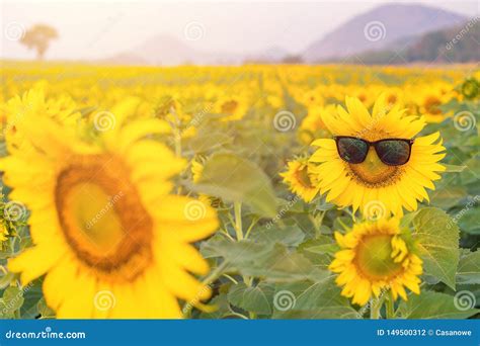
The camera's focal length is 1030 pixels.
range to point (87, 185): 59.7 inches
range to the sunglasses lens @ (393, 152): 73.7 inches
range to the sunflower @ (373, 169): 75.6 inches
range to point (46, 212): 62.8 inches
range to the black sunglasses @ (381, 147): 74.6 inches
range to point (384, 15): 90.8 inches
